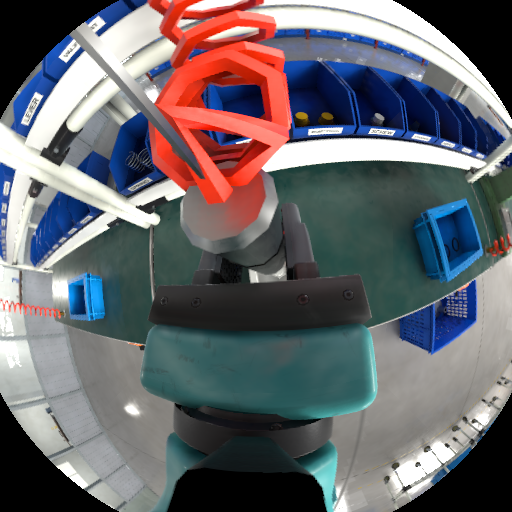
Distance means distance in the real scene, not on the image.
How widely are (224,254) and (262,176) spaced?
0.081 ft

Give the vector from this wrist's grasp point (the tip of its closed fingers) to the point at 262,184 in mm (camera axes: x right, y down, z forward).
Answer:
(-2, 3, -84)

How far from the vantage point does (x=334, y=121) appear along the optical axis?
0.213 metres

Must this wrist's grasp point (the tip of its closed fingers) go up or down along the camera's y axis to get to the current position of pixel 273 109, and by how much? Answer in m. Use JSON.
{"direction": "up", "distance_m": 0.020}

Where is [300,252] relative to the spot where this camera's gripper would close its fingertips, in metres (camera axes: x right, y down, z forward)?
(0.018, 0.021, -0.047)

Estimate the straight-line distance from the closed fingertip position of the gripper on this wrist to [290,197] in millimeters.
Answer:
229

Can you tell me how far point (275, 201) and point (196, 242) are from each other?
0.025 meters

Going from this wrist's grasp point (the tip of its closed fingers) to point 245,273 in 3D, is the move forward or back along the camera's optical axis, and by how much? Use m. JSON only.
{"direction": "forward", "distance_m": 0.192}

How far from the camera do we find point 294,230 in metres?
0.093

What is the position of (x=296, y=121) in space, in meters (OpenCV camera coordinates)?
(0.065, -0.215, 0.217)

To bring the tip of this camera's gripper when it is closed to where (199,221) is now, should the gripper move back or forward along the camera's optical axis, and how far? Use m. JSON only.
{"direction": "back", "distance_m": 0.083}

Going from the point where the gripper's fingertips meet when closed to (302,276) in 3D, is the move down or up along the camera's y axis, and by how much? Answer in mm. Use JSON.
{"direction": "down", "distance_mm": 31}

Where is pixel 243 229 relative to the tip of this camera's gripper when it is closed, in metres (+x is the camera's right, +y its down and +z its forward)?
(-0.007, 0.016, -0.085)

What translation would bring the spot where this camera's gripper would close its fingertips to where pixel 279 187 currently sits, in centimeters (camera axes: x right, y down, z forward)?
(4.4, -11.7, 20.6)

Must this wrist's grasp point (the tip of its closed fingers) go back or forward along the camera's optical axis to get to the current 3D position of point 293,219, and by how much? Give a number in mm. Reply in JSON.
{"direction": "back", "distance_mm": 31}

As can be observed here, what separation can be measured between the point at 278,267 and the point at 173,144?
11.5 cm

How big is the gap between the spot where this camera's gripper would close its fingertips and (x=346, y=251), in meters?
0.231

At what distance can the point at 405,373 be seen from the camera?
739mm

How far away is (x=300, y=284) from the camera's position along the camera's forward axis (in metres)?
0.066

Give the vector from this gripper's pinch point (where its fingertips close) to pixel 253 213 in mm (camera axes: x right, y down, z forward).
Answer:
(-4, 11, -85)
